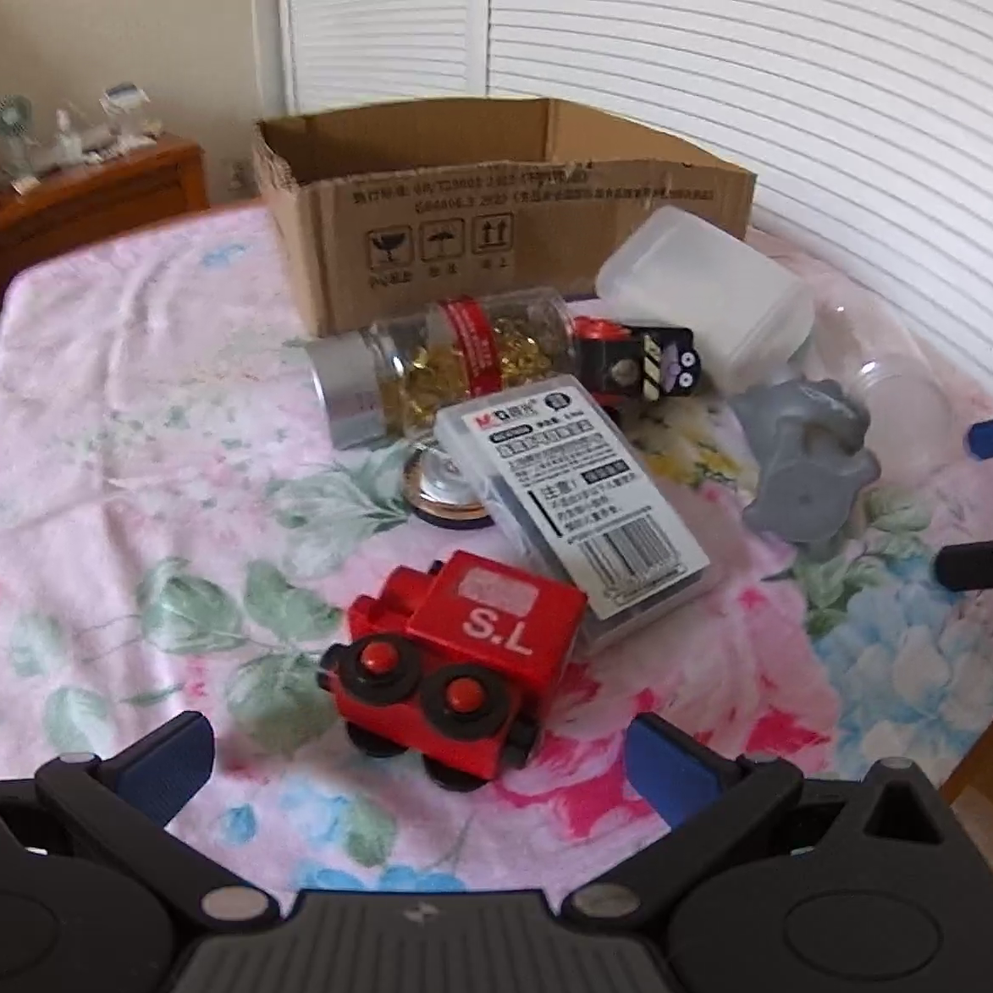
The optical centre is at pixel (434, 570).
Where would the red toy train be in the camera's coordinate system (x right, y down, z forward)? Give x, y, z in inches.

(0.3, 0.8, 5.4)

